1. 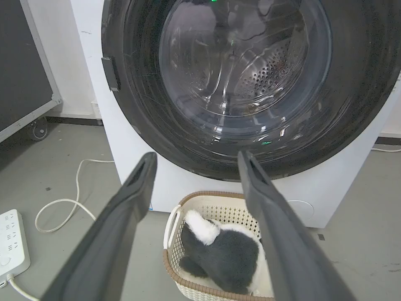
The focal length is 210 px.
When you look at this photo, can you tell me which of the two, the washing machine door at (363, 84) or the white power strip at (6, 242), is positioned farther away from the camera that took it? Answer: Farther: the white power strip
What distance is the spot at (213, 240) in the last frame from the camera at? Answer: The spot at (213, 240) in the last frame sits about 0.479 m away.
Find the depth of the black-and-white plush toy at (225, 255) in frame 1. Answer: The black-and-white plush toy at (225, 255) in frame 1 sits about 0.455 m away.
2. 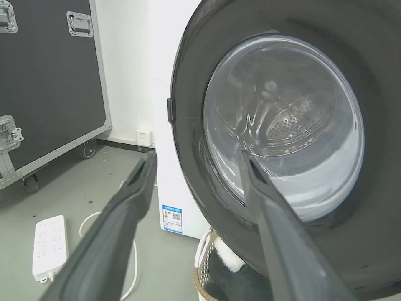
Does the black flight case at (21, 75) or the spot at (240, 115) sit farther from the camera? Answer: Farther: the black flight case at (21, 75)
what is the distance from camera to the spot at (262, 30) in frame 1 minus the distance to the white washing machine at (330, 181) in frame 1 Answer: Estimated -0.138 m.
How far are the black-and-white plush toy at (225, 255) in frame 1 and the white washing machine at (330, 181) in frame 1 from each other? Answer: Estimated: 0.304 m.
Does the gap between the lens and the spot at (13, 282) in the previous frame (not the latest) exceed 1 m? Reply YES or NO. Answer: NO
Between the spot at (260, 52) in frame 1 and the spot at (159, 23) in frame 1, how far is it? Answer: approx 0.191 m
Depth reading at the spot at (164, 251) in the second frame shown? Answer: Depth: 0.679 m.
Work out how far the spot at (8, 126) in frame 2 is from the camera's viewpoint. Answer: About 0.722 m.
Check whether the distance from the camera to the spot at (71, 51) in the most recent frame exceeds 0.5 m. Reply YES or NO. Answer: YES
